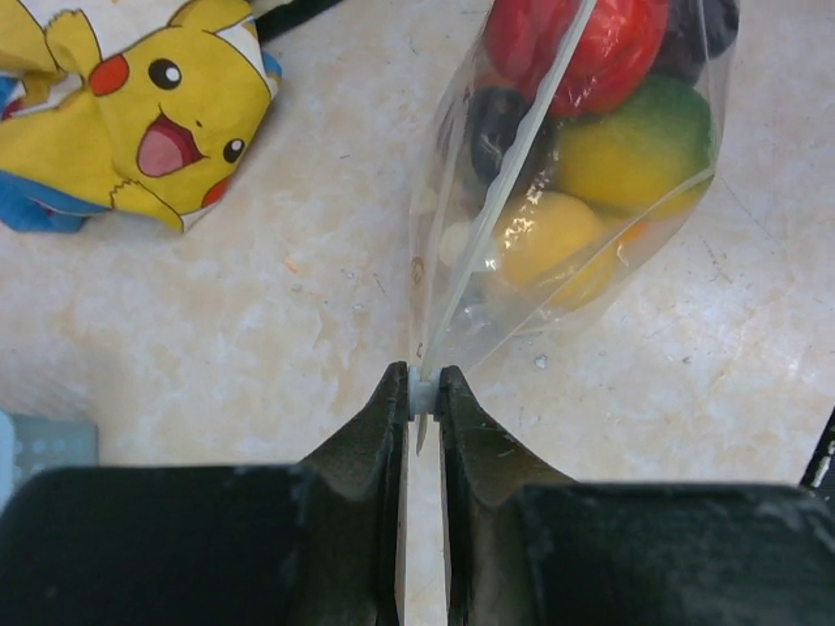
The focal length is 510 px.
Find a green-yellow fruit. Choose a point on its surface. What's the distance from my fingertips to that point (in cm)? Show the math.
Where the fingertips would meet: pixel (427, 379), depth ≈ 14.9 cm
Green-yellow fruit: pixel (621, 159), depth ≈ 19.1 cm
Ahead = object depth - fingertip depth = 19.1 - 14.9 = 4.2 cm
Right of the fingertips ≈ 7.4 cm
Down from the fingertips ≈ -7.7 cm
Straight-line distance = sqrt(ahead^2 + right^2 + down^2) = sqrt(4.2^2 + 7.4^2 + (-7.7)^2) = 11.5 cm
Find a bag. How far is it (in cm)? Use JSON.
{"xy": [572, 153], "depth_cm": 18.9}
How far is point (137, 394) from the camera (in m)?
0.36
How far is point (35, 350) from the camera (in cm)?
38.2
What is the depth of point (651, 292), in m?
0.33
